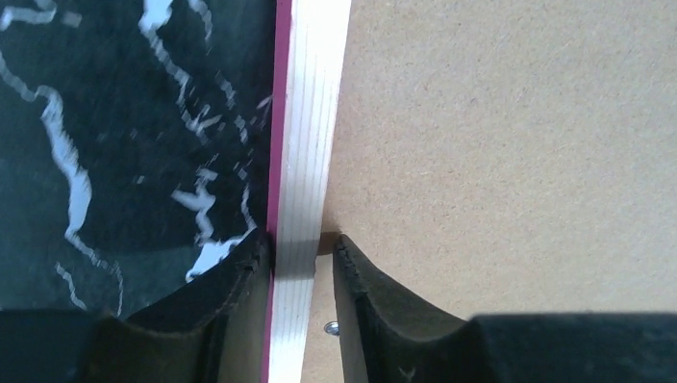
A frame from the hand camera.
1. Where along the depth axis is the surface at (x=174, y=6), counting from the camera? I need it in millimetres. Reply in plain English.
Around 103 millimetres.
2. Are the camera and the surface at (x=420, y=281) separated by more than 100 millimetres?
Yes.
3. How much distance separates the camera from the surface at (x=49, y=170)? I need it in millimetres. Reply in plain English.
It's about 117 millimetres away.
